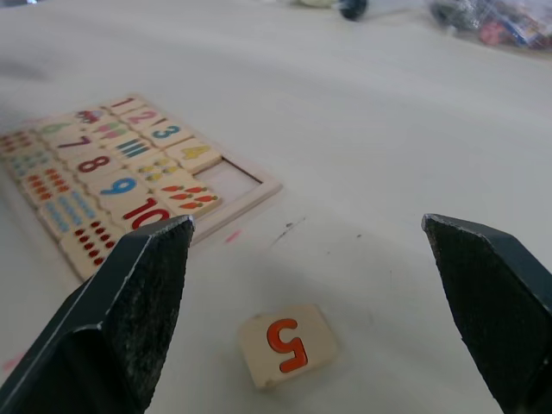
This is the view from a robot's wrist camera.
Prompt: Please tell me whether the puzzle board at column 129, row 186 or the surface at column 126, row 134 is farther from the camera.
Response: The surface at column 126, row 134

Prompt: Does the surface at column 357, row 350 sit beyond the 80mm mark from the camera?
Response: Yes

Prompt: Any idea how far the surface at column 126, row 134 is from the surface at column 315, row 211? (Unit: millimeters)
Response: 163mm

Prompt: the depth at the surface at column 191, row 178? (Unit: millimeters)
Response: 216mm

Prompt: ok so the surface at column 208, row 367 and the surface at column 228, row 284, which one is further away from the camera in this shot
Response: The surface at column 228, row 284

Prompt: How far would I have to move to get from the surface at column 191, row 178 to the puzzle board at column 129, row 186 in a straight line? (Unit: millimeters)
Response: 38mm

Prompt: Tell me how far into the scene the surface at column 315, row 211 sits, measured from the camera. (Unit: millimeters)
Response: 196mm

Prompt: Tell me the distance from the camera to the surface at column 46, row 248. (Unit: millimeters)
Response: 174mm

